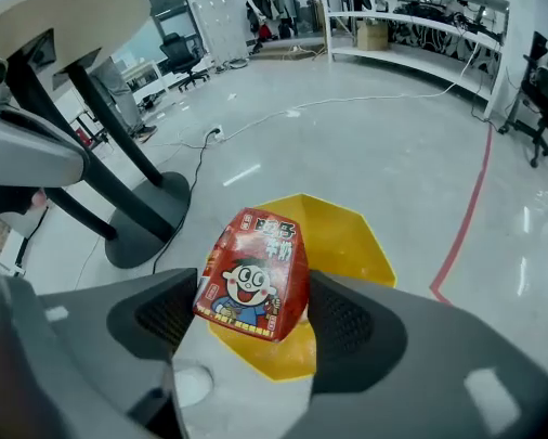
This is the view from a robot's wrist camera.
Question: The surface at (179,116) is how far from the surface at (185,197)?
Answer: About 1360 mm, straight-line.

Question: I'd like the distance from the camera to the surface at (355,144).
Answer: 692 mm from the camera.

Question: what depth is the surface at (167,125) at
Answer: 1305 mm, roughly.

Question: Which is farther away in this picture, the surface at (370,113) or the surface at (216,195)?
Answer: The surface at (370,113) is further away.

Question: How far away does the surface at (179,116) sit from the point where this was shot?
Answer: Approximately 1366 mm.

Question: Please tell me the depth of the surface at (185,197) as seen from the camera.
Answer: Somewhere near 677 mm.

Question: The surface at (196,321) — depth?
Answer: The surface at (196,321) sits about 439 mm away.

